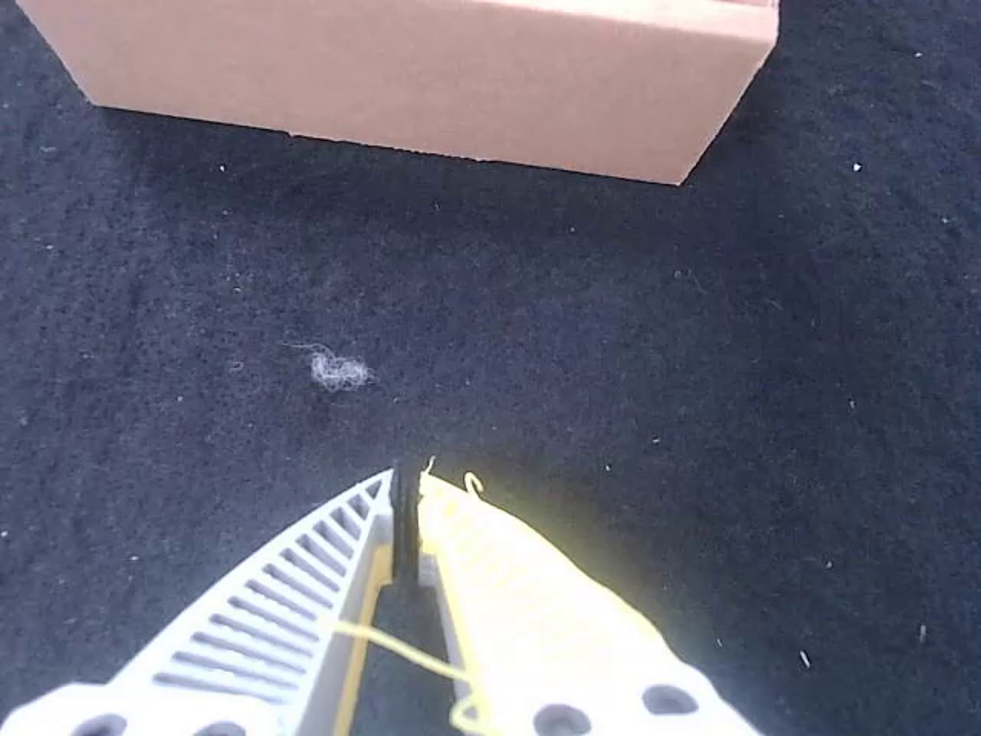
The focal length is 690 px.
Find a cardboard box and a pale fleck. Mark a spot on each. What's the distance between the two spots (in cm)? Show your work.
Cardboard box: at (416, 78), depth ≈ 17.1 cm
Pale fleck: at (341, 370), depth ≈ 17.9 cm
Difference in the image plane ≈ 7.4 cm
Depth difference = 17.9 - 17.1 = 0.8 cm
Straight-line distance = √(difference in the image plane² + depth difference²) = √(7.4² + 0.8²) = 7.4 cm
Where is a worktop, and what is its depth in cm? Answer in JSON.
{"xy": [767, 385], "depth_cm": 18.1}
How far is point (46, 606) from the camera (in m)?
0.160
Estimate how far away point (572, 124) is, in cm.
17.9
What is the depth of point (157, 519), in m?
0.166
